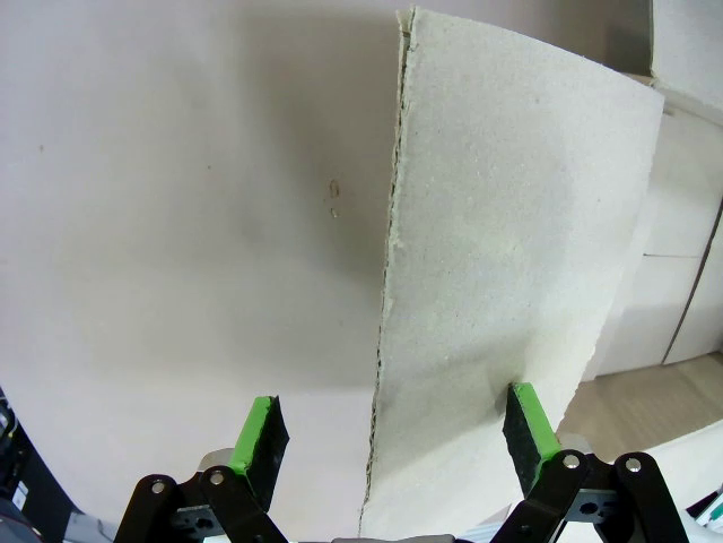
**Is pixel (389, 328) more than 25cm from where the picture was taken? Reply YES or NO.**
NO.

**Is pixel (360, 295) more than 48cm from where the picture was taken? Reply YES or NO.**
NO.

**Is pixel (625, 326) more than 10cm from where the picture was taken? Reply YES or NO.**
YES.

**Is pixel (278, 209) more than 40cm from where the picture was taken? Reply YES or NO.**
NO.

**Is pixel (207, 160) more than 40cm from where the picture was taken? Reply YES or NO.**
NO.

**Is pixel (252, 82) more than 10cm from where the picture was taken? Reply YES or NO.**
YES.

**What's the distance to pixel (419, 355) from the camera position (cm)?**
About 11.5cm.

